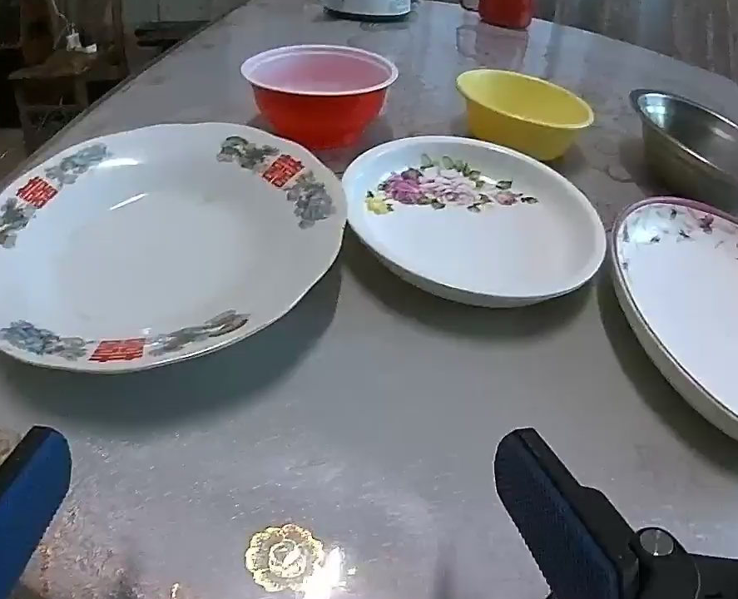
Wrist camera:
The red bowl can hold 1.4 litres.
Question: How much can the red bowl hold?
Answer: The red bowl can hold 1.4 litres.

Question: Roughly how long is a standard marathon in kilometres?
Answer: About 42 kilometres

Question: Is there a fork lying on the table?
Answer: No, there isn't.

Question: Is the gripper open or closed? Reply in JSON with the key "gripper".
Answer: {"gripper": "open"}

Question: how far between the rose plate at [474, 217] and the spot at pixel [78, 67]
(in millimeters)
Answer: 2015 mm.

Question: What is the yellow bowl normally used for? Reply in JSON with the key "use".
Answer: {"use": "holding food"}

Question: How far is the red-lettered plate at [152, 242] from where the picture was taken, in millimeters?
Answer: 262 mm.

